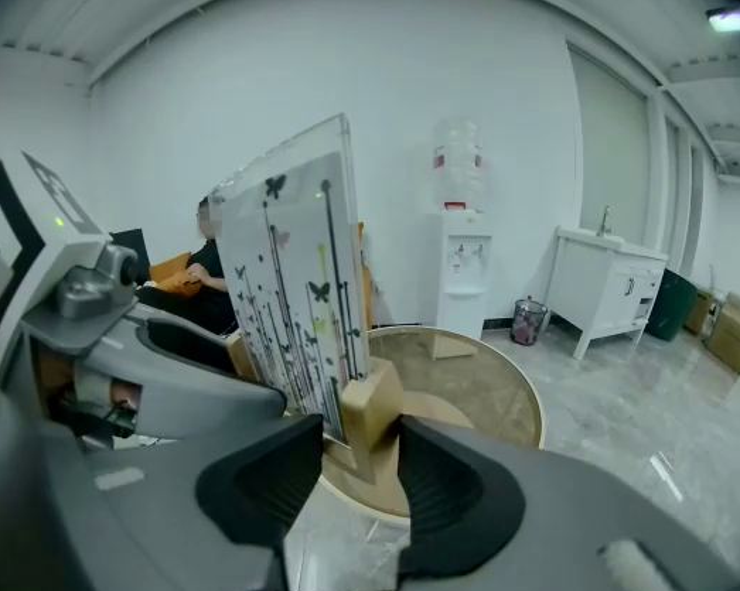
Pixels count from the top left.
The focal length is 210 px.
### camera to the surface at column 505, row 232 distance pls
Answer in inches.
48.0

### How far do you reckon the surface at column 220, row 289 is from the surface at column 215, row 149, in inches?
36.7

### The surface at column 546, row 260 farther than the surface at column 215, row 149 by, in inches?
9.4

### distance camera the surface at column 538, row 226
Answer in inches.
47.0

